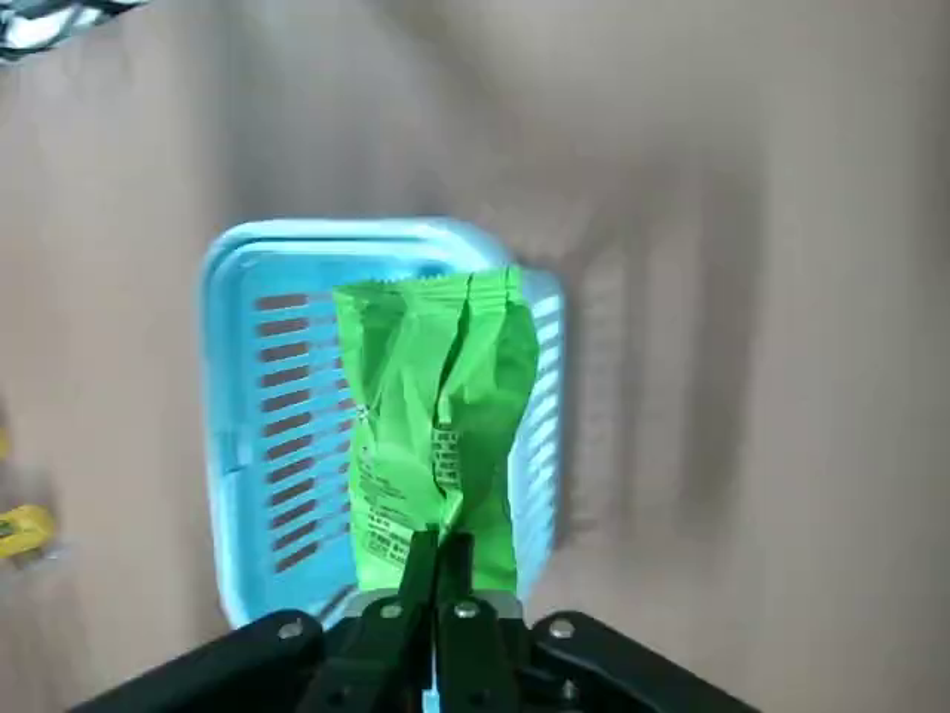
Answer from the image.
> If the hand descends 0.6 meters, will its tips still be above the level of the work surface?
nope
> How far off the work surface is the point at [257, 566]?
Its height is 0.162 meters.
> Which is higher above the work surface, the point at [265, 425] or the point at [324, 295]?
The point at [265, 425] is higher.
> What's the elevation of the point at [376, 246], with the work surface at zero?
It's 0.174 meters up.
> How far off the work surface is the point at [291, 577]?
Its height is 0.136 meters.
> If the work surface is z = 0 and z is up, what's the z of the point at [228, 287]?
It's 0.171 meters up.
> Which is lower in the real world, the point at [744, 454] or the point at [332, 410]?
The point at [744, 454] is lower.
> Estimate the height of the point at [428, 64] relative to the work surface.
It's 0.000 meters up.
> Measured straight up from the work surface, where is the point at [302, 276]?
Its height is 0.114 meters.
